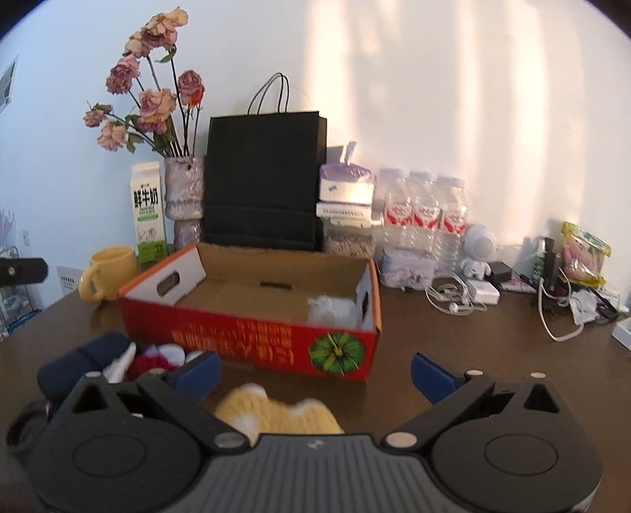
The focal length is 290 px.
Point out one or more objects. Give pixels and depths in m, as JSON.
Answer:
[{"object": "tin", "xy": [409, 269], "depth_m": 0.550}, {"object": "open red cardboard box", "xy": [251, 334], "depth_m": 0.307}]

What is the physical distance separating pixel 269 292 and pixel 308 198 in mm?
197

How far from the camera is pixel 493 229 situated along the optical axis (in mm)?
612

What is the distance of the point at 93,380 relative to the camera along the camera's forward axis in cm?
6.8

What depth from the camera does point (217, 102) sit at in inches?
23.97

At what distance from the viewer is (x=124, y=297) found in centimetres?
31.5

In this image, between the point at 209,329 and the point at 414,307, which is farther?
the point at 414,307

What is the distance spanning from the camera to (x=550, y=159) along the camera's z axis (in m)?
0.51

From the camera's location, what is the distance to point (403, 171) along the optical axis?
57.7 centimetres

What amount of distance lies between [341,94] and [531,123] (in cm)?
47.1

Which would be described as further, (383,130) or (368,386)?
(383,130)

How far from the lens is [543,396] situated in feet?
0.21

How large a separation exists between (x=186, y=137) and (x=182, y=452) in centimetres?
65.4

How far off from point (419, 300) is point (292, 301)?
23.2 cm

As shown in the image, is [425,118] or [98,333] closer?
[98,333]

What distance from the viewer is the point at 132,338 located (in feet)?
1.14

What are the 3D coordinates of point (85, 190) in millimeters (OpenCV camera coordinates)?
(-854, -350, 789)

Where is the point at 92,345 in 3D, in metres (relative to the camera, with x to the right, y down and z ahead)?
(-0.269, 0.073, 0.269)
